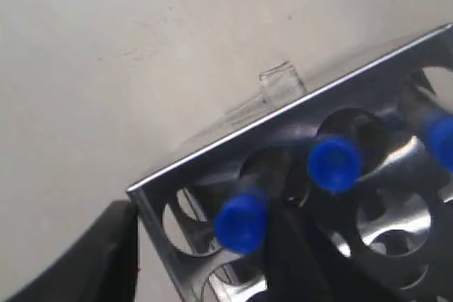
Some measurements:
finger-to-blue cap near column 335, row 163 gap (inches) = 1.4
